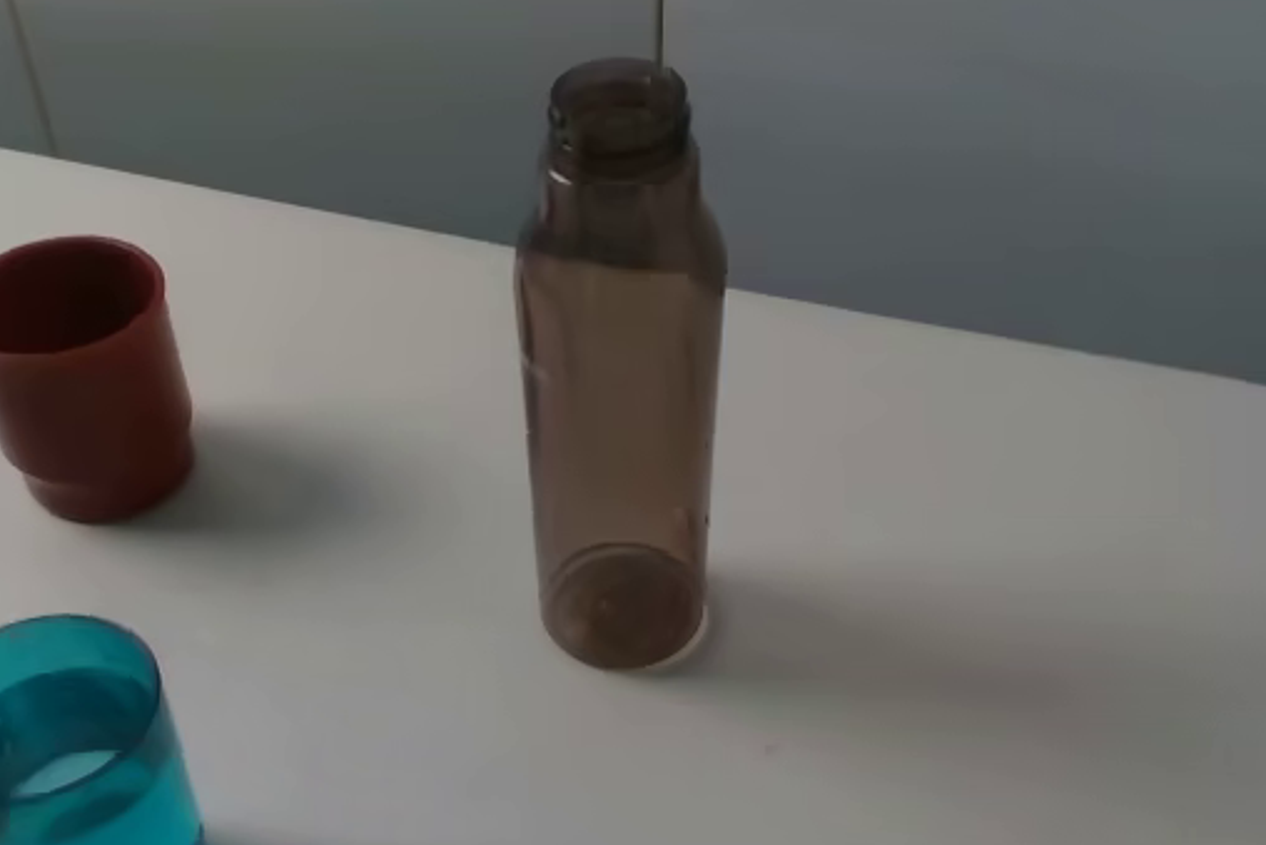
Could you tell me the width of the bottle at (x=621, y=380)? Around 6.2cm.
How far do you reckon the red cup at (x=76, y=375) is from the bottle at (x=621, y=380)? Around 22.5cm.
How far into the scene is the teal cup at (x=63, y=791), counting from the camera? Around 41.3cm.
